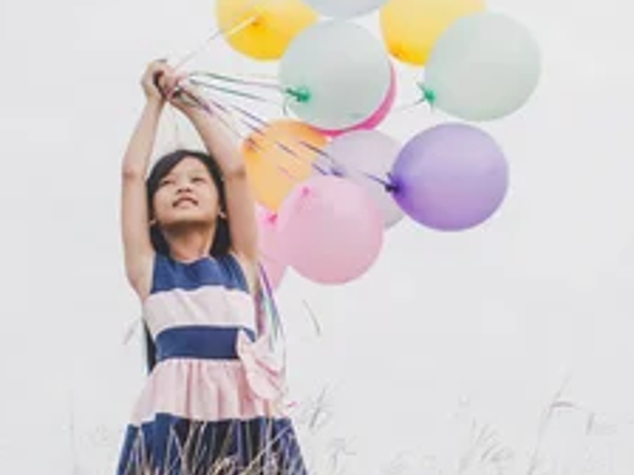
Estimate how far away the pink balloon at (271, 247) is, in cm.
403.5
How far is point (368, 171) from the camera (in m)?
4.098
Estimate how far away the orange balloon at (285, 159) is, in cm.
408.2
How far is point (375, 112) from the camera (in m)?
4.230
